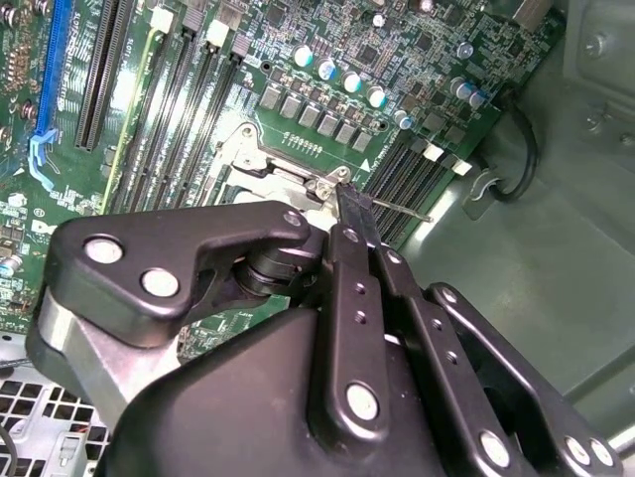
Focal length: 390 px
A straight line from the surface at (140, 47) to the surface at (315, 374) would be 16.1 centimeters long.
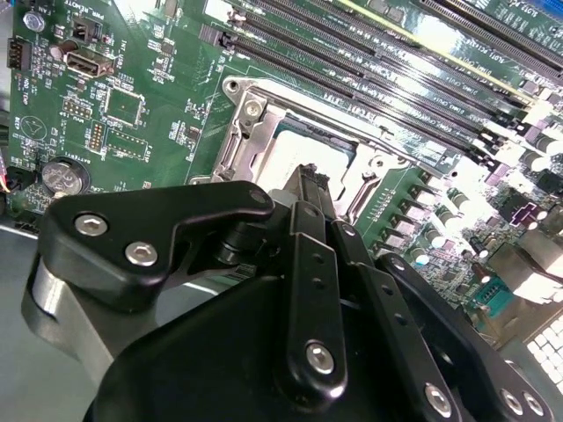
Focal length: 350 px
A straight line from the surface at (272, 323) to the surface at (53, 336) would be 5.1 centimeters long.
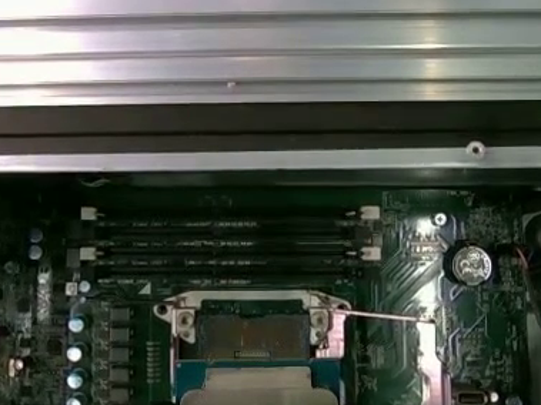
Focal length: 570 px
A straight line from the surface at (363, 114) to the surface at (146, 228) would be 17.3 centimeters long.
